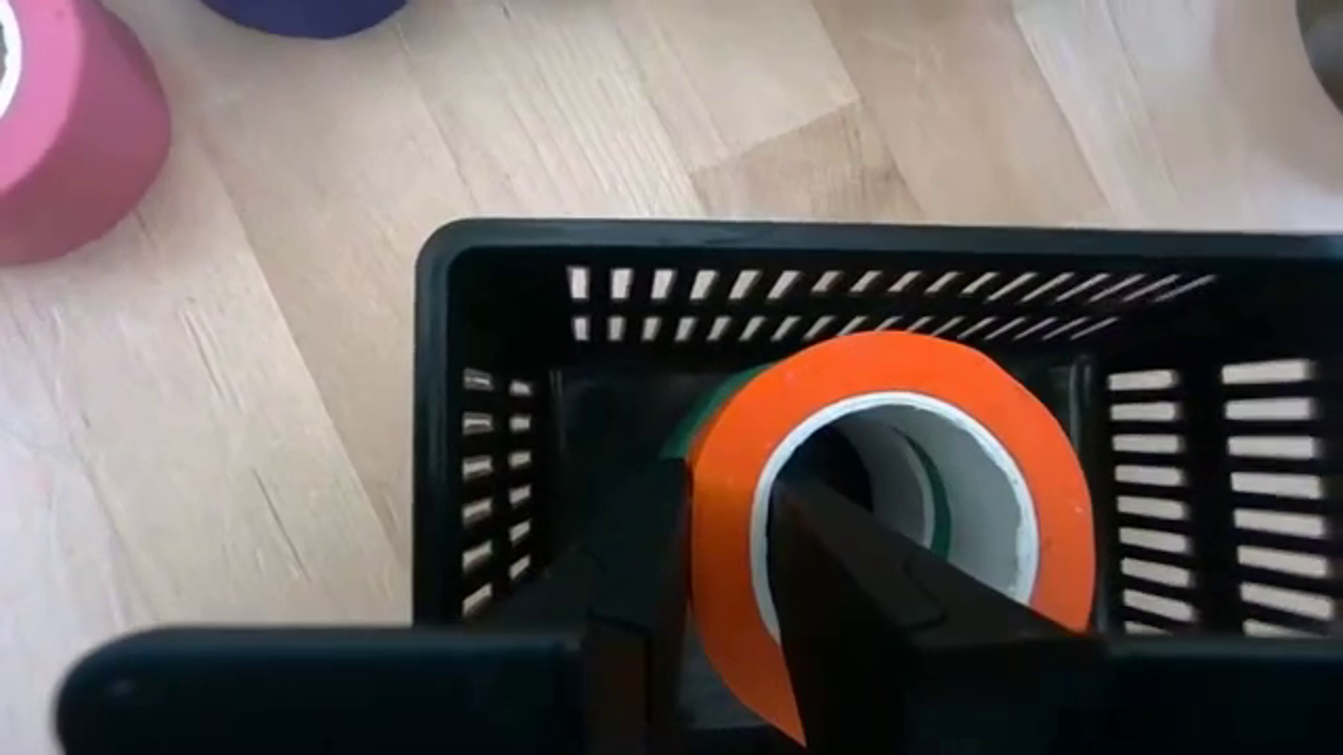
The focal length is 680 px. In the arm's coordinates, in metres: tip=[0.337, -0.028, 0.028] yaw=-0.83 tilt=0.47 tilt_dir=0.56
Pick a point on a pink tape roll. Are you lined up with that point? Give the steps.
Pink tape roll: pixel (87, 126)
Spot straight below the gripper: (735, 493)
Error right in the picture ≈ -0.115 m
Error up in the picture ≈ 0.065 m
Picture right, in the arm's axes = (cos(yaw), sin(yaw)) = (cos(-0.83), sin(-0.83)) = (0.675, -0.738)
Picture up, in the arm's axes = (-sin(yaw), cos(yaw)) = (0.738, 0.675)
Move = error right · picture right + error up · picture up = -0.115 · (0.675, -0.738) + 0.065 · (0.738, 0.675) = (-0.030, 0.129) m
New position = tip + move = (0.337, -0.028) + (-0.030, 0.129) = (0.307, 0.101) m
Length of the move = √((-0.030)² + 0.129²) = 0.132 m
Lined up (within 0.02 m)? 0.132 ≥ 0.02, so no
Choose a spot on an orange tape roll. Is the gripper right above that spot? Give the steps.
Orange tape roll: pixel (911, 384)
Spot straight below the gripper: (735, 493)
Error right in the picture ≈ 0.022 m
Error up in the picture ≈ 0.017 m
Picture right, in the arm's axes = (cos(yaw), sin(yaw)) = (cos(-0.83), sin(-0.83)) = (0.675, -0.738)
Picture up, in the arm's axes = (-sin(yaw), cos(yaw)) = (0.738, 0.675)
Move = error right · picture right + error up · picture up = 0.022 · (0.675, -0.738) + 0.017 · (0.738, 0.675) = (0.027, -0.005) m
New position = tip + move = (0.337, -0.028) + (0.027, -0.005) = (0.364, -0.033) m
Length of the move = √(0.027² + (-0.005)²) = 0.027 m
Lined up (within 0.02 m)? 0.027 ≥ 0.02, so no
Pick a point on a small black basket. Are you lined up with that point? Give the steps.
Small black basket: pixel (1167, 332)
Spot straight below the gripper: (735, 493)
Error right in the picture ≈ 0.094 m
Error up in the picture ≈ 0.032 m
Picture right, in the arm's axes = (cos(yaw), sin(yaw)) = (cos(-0.83), sin(-0.83)) = (0.675, -0.738)
Picture up, in the arm's axes = (-sin(yaw), cos(yaw)) = (0.738, 0.675)
Move = error right · picture right + error up · picture up = 0.094 · (0.675, -0.738) + 0.032 · (0.738, 0.675) = (0.087, -0.048) m
New position = tip + move = (0.337, -0.028) + (0.087, -0.048) = (0.424, -0.076) m
Length of the move = √(0.087² + (-0.048)²) = 0.099 m
Lined up (within 0.02 m)? 0.099 ≥ 0.02, so no
